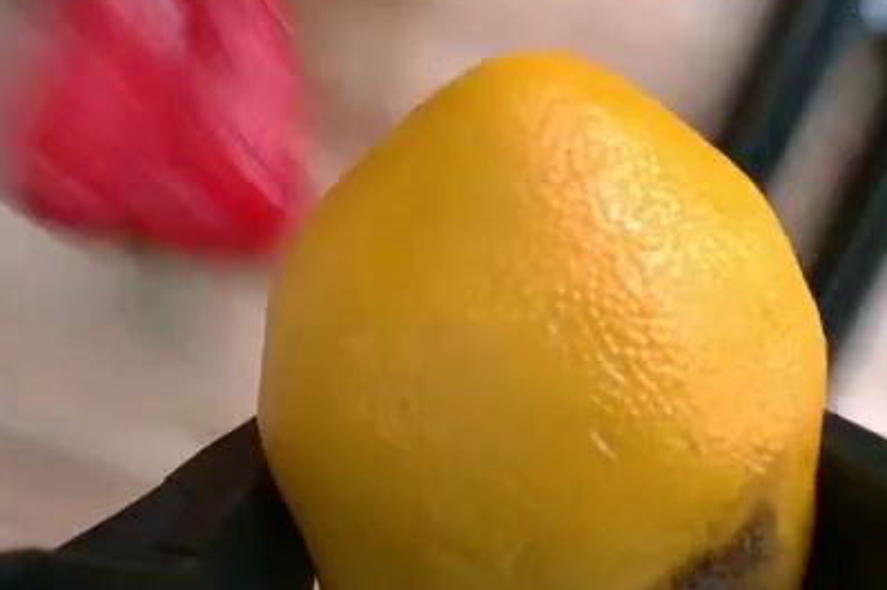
In this wrist-cam shot, is the red pepper at (152,105) on the left or the right side of the fingers? Tell me briefly.
Left, that's it.
Approach-axis distance from fingertips to the red pepper at (152,105), please. A rough figure will do. Tell me briefly.
Around 5 cm to go.
